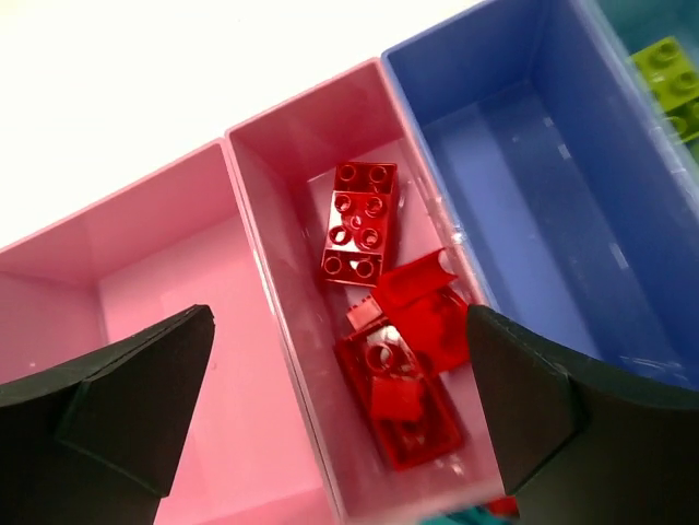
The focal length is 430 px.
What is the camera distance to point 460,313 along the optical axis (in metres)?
0.185

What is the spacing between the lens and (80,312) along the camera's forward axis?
0.857 ft

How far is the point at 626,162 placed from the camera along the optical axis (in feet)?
0.539

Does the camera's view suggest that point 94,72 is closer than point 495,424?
No

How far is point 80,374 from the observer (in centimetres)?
8.7

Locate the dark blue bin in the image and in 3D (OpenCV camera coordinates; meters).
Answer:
[524,175], at (0.088, -0.047, 0.216)

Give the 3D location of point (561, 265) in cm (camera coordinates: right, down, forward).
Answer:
(10.1, -0.2, 20.5)

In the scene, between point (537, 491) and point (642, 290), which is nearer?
point (537, 491)

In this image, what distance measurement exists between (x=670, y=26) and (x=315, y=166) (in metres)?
0.177

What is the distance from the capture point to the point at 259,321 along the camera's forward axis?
24.0 cm

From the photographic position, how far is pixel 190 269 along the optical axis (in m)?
0.257

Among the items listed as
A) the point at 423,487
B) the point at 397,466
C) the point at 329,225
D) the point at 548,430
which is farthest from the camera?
the point at 329,225

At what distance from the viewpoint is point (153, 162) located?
283mm

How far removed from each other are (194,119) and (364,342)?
190mm

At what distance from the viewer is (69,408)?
77 millimetres

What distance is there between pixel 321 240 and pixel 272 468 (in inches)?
4.91

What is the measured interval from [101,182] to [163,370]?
0.764 ft

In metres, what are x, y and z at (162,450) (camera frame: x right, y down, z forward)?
(-0.051, 0.048, 0.113)
